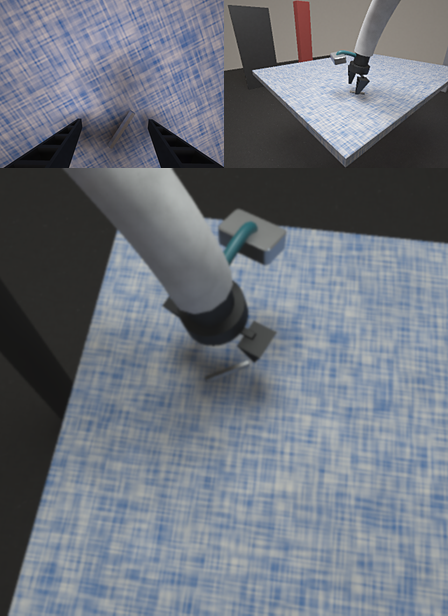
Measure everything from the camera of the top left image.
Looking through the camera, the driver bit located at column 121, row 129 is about 0.147 m away.
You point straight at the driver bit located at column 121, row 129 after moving 0.009 m right and 0.024 m down.
